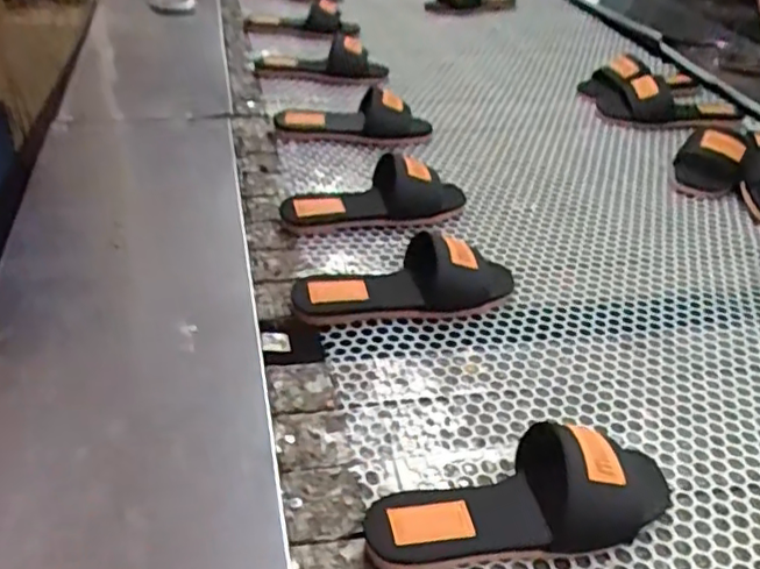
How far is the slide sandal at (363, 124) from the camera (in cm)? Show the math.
Endpoints: (272, 117), (432, 127)
Real size ≈ 22.9 cm
Apparent size = √((432 − 272)² + (127 − 117)²) = 160 px
Focal length ≈ 720 px
Depth = focal length × real size ÷ apparent size = 720 × 22.9 ÷ 160 = 103.0 cm
